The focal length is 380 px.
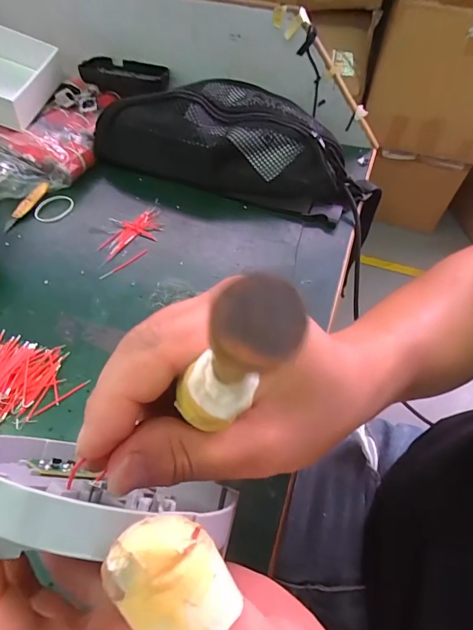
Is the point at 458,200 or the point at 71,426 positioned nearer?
the point at 71,426

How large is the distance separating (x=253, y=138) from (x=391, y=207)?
1197 millimetres

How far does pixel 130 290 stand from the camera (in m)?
0.36

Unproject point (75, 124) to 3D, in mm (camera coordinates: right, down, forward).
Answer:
(-193, -229, 457)

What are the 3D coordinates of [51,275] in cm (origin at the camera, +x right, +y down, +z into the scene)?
(-17.7, -3.8, 36.4)

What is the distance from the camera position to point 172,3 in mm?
433

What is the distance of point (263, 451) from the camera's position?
0.14 meters

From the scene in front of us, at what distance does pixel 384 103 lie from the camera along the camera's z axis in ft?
3.45

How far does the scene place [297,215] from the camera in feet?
1.37

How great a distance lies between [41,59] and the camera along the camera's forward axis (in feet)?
1.56

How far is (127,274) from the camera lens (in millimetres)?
369

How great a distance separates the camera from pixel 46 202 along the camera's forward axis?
422 mm

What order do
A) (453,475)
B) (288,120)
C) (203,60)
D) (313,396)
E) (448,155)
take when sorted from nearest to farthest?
(313,396) < (453,475) < (288,120) < (203,60) < (448,155)

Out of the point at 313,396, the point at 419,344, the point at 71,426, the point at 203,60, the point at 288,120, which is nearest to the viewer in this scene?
the point at 313,396

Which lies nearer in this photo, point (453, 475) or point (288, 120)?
point (453, 475)

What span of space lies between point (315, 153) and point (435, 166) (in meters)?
1.08

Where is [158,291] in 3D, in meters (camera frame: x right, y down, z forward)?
(-0.073, -0.022, 0.358)

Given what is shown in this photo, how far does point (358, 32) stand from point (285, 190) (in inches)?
37.68

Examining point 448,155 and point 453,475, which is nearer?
point 453,475

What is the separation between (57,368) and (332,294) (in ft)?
0.82

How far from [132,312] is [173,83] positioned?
0.33m

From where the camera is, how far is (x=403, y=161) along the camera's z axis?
1304 millimetres

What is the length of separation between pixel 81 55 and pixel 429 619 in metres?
0.71
